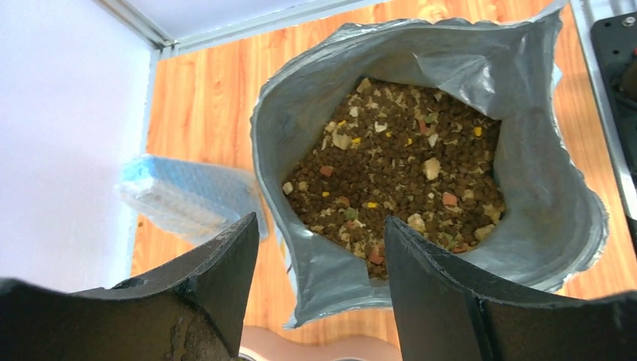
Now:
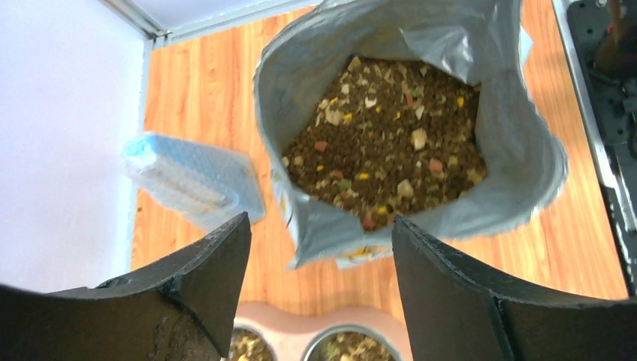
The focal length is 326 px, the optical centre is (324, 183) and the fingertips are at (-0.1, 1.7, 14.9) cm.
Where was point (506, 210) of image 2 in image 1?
[532, 265]
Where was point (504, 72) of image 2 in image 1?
[531, 109]
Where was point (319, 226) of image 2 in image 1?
[323, 271]
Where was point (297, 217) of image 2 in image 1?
[296, 263]
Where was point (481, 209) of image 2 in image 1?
[503, 261]
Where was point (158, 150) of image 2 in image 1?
[156, 173]
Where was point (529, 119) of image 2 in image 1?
[559, 164]
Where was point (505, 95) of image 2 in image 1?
[531, 132]
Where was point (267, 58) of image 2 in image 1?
[268, 93]
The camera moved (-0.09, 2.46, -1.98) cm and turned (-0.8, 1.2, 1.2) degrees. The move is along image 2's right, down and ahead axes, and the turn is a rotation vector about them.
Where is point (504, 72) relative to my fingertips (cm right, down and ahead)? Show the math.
In image 1: (531, 109)
Lens distortion: small
With the camera's turn undone = (531, 109) rotated by (0.8, -1.2, -1.2) degrees = (521, 101)
Disparity in y = 101 − 72 = 29 px
Pixels from centre = 101 − 183 = -82 px
Depth = (focal length × move down − pixels from centre × move ahead) ÷ disparity = (326 × 2.46 − (-82) × (-1.98)) ÷ 29 = (801.96 − 162.36) ÷ 29 = 639.6 ÷ 29 = 22.1 cm
Right of the camera ≈ 12.4 cm
Down from the camera ≈ -7.6 cm
From the fingertips = (right, down, depth) − fingertips = (12.4, -7.6, 22.1) − (-0.1, 1.7, 14.9) = (12.5, -9.3, 7.2) cm
Between the fingers? no
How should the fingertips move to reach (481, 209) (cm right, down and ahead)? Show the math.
In image 1: (503, 261)
Lens distortion: small
With the camera's turn undone = (503, 261) rotated by (0.8, -1.2, -1.2) degrees = (495, 252)
Disparity in y = 252 − 209 = 43 px
Pixels from centre = 252 − 183 = 69 px
Depth = (focal length × move down − pixels from centre × move ahead) ÷ disparity = (326 × 2.46 − 69 × (-1.98)) ÷ 43 = (801.96 − (-136.62)) ÷ 43 = 938.58 ÷ 43 = 21.8 cm
Right of the camera = (x − centre x) × depth ÷ focal length = (481 − 324) × 21.8 ÷ 326 = 10.5 cm
Down from the camera = (y − centre y) × depth ÷ focal length = (209 − 183) × 21.8 ÷ 326 = 1.7 cm
From the fingertips = (right, down, depth) − fingertips = (10.5, 1.7, 21.8) − (-0.1, 1.7, 14.9) = (10.6, 0.0, 6.9) cm
Between the fingers? no
